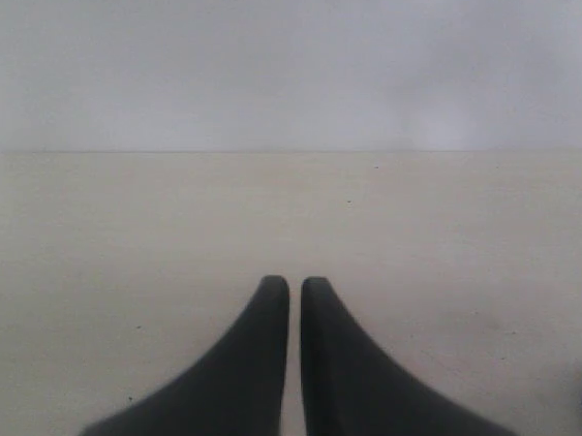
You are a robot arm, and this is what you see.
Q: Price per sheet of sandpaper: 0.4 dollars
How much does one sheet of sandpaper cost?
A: 0.4 dollars
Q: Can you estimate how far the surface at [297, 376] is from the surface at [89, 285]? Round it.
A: ~0.38 meters
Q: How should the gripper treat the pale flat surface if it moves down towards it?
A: Come down slowly and stop at light contact so the fingertips don't scrape or press hard into it.
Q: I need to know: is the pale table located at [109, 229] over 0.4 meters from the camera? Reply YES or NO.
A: YES
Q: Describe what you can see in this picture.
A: Two dark gripper fingers reach in over a mostly bare pale surface with a few dark specks, with a plain whitish-grey backdrop behind it and a dark shape at the lower right edge.
